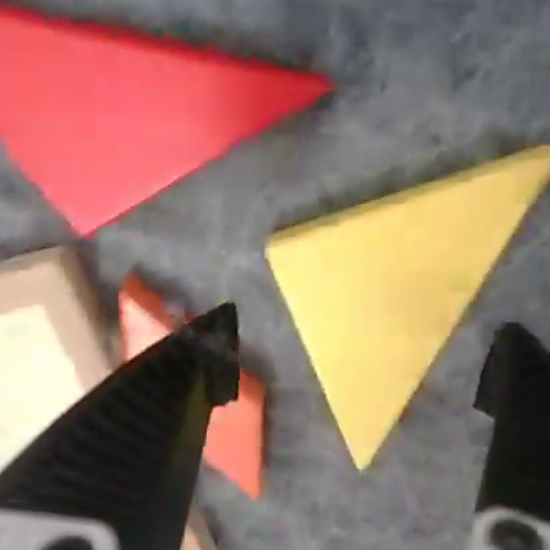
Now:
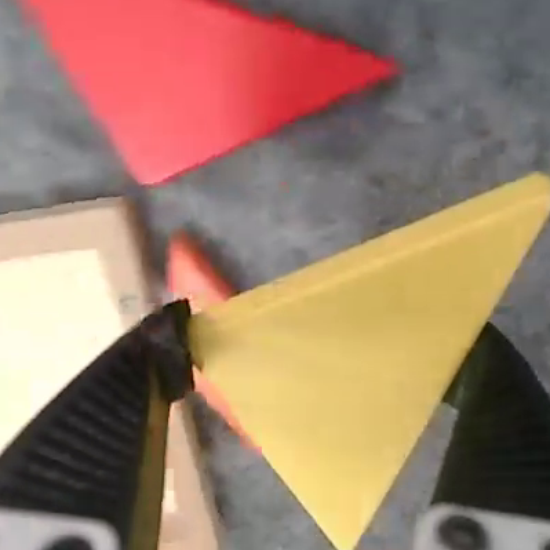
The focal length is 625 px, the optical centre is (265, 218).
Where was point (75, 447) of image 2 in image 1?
on the gripper
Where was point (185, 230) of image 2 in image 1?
[134, 273]
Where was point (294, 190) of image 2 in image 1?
[244, 221]
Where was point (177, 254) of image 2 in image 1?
[128, 298]
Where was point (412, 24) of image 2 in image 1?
[341, 35]
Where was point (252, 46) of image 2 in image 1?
[170, 81]
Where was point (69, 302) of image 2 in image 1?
[31, 358]
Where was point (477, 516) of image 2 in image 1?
on the gripper
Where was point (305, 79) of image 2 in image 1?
[231, 109]
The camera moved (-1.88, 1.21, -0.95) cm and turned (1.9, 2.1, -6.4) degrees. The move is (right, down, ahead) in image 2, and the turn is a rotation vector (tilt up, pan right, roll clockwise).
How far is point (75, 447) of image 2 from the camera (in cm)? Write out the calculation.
Same point in image 1: it moves with the camera, so can't triangulate
Estimated depth ≈ 8.8 cm
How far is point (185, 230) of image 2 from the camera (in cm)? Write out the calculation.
Same point in image 1: (134, 273)
Lens distortion: small
Without the rotation = (134, 273) rotated by (-1.9, -2.1, 6.4) degrees = (103, 278)
Disparity in x = 103 − 185 = -82 px
Pixels from centre = 103 − 265 = -162 px
Depth = (focal length × move right − pixels from centre × move ahead) / disparity = (625 × (-1.88) − (-162) × (-0.95)) / (-82) = (-1175 − 153.9) / (-82) = -1328.9 / (-82) = 16.2 cm
